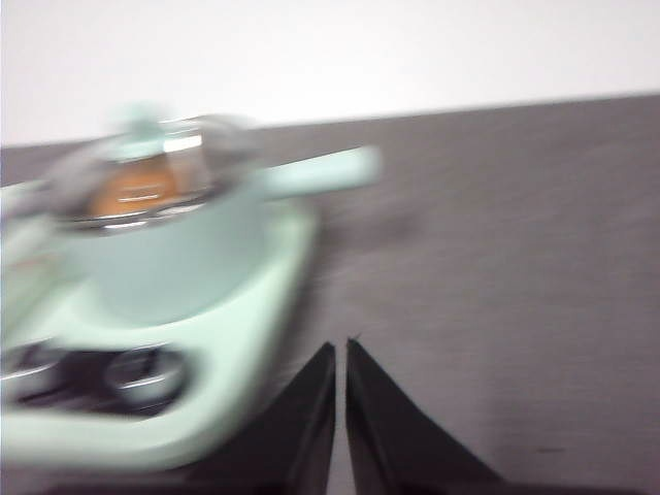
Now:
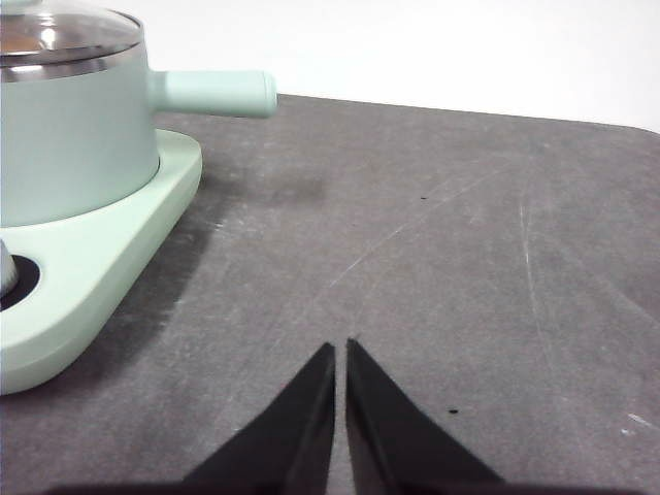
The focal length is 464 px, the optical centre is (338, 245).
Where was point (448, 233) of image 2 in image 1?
[537, 258]
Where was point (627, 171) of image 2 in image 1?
out of view
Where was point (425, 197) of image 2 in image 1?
[514, 216]
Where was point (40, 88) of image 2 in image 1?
[184, 219]
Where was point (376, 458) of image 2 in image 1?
on the gripper
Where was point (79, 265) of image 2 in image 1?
[231, 352]
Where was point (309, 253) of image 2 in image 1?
[407, 297]
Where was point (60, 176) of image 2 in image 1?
[204, 278]
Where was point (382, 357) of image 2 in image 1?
[486, 400]
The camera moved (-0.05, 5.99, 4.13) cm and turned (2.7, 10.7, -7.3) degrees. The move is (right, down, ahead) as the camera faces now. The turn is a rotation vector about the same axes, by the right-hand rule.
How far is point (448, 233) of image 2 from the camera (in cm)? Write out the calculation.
Same point in image 1: (537, 258)
Lens distortion: small
Corrected for the turn = (537, 258) rotated by (-2.7, -10.7, 7.3) degrees = (437, 297)
Disparity in y = 297 - 233 = 64 px
Pixels from centre = 297 - 245 = 52 px
Depth = (focal length * move down - pixels from centre * move ahead) / disparity = (464 * 5.99 - 52 * 4.13) / 64 = (2779.36 - 214.76) / 64 = 2564.6 / 64 = 40.1 cm
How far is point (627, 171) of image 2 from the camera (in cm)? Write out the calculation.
Same point in image 1: out of view, so can't triangulate
Estimated depth ~ 54.6 cm
